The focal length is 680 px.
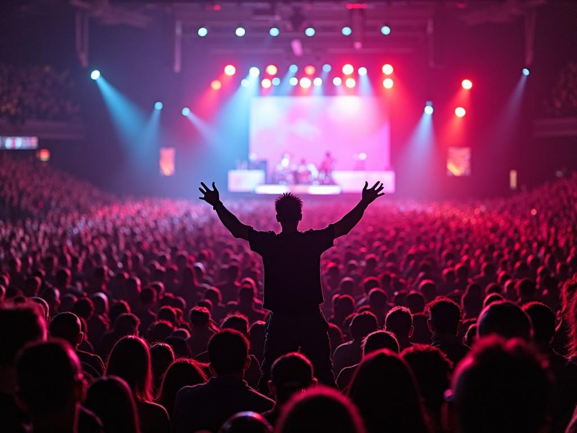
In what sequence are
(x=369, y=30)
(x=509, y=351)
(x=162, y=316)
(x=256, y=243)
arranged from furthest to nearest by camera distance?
(x=369, y=30), (x=162, y=316), (x=256, y=243), (x=509, y=351)

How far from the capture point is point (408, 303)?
7344 millimetres

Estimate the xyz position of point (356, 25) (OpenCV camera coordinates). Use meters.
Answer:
(2.31, -6.43, 22.91)

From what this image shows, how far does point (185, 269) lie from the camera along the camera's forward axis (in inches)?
376

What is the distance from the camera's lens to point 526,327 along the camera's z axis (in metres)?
3.61

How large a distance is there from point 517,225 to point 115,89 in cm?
2594

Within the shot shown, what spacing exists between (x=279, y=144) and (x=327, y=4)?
1003 centimetres

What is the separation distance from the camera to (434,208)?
89.5 ft

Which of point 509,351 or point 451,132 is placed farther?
point 451,132

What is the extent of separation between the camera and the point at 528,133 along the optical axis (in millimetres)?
34875

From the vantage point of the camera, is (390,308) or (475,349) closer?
(475,349)

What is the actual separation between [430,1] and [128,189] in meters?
19.9

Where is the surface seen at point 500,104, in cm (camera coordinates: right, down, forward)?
(1097, -583, 3525)

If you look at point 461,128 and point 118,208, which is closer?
point 118,208

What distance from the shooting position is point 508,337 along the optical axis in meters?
3.53

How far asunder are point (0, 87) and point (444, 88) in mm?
21850

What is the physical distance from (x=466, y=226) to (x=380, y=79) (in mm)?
18621

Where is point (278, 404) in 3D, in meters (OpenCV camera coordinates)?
(-0.05, 0.90, 3.24)

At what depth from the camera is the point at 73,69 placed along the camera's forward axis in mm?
36938

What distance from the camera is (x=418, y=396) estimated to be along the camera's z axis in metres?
2.69

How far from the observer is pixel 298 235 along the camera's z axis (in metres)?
4.92

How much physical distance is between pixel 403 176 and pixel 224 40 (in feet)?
38.4

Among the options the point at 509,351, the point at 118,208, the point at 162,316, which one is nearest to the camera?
the point at 509,351
